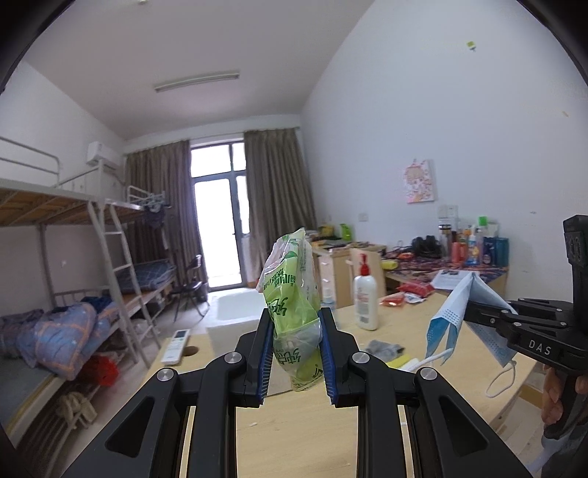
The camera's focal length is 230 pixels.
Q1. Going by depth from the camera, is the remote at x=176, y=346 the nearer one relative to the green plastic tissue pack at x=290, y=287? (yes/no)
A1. no

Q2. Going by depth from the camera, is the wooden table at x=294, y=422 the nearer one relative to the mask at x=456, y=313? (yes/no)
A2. no

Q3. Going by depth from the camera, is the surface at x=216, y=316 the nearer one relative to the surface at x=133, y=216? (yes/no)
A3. yes

